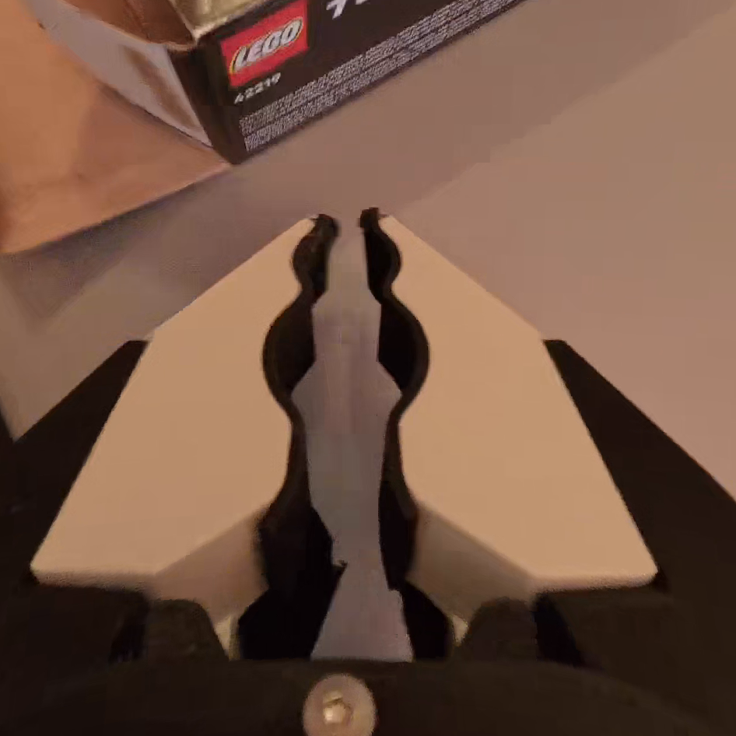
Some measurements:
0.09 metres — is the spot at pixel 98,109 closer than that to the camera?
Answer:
No.
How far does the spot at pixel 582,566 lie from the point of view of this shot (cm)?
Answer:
6.9 centimetres from the camera.
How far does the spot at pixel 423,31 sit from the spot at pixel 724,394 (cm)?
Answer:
~13.7 centimetres
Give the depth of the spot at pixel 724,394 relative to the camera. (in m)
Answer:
0.192 metres or so.
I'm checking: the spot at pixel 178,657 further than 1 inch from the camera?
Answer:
Yes.
